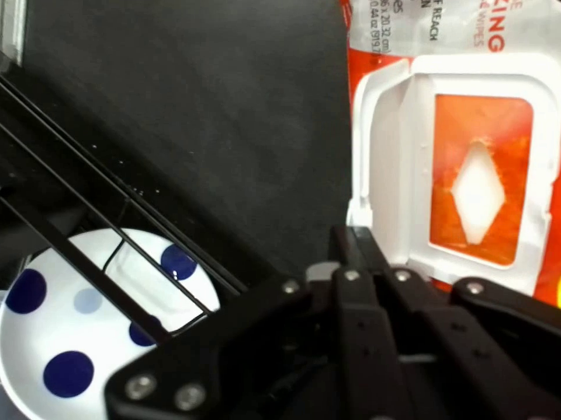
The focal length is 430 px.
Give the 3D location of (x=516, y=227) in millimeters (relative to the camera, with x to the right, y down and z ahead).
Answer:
(91, 7, 167)

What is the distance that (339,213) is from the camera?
28.7 cm

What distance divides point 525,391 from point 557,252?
4.23 inches

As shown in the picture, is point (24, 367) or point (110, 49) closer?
point (24, 367)

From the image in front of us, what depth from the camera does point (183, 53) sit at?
294mm

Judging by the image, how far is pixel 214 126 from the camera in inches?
12.00

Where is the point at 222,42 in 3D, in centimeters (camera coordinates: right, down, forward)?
(-3.7, -10.9, 27.9)

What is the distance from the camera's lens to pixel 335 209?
0.942 feet

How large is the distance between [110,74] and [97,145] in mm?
59

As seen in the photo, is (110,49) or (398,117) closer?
(398,117)

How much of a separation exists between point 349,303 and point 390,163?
0.291 feet

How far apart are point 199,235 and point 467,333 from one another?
0.23 metres

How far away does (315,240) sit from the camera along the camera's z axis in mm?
303

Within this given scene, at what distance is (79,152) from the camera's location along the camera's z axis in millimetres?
306

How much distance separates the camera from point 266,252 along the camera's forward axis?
326 mm

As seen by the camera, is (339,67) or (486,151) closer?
(486,151)

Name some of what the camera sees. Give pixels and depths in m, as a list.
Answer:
- lid (390, 168): 0.179 m

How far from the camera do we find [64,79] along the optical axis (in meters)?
0.35
